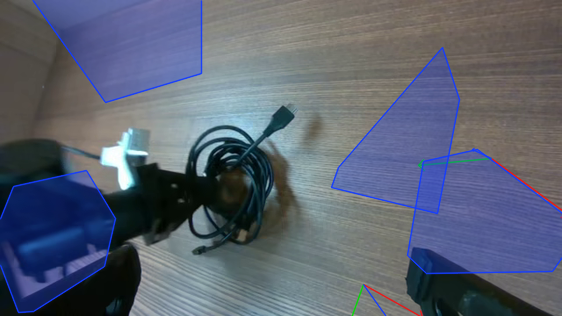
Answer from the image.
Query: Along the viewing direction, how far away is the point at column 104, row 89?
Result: 0.654 metres
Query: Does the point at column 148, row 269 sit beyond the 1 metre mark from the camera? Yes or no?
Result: no
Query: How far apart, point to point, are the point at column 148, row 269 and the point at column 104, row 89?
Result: 0.436 metres
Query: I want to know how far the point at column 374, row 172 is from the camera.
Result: 0.326 metres
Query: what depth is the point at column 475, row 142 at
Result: 0.284 metres
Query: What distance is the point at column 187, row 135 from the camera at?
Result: 0.486 metres
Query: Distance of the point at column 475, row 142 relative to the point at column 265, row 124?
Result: 0.254 metres
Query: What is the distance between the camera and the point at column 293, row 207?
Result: 0.364 metres
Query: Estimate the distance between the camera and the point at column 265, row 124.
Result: 0.413 metres
